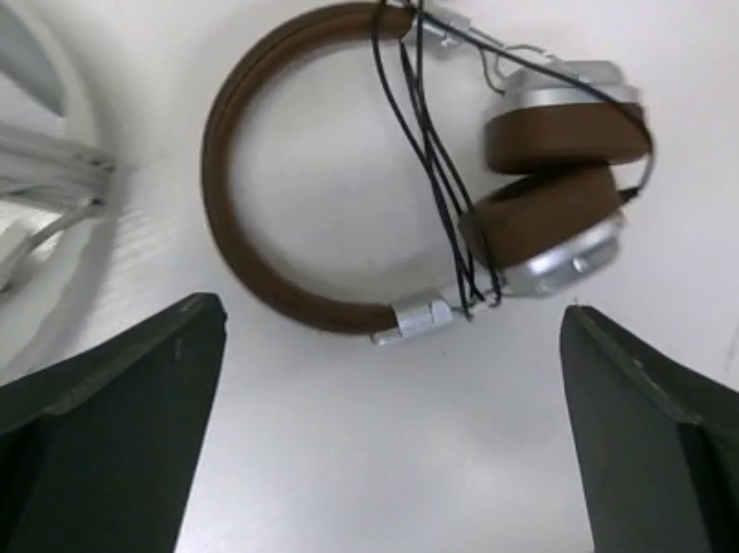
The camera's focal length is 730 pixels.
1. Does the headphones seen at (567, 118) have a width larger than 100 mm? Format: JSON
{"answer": true}
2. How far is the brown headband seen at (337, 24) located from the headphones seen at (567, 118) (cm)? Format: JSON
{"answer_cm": 11.2}
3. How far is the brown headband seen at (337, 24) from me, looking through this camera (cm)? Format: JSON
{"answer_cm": 32.7}
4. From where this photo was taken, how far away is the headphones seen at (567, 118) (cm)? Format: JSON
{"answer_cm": 32.3}
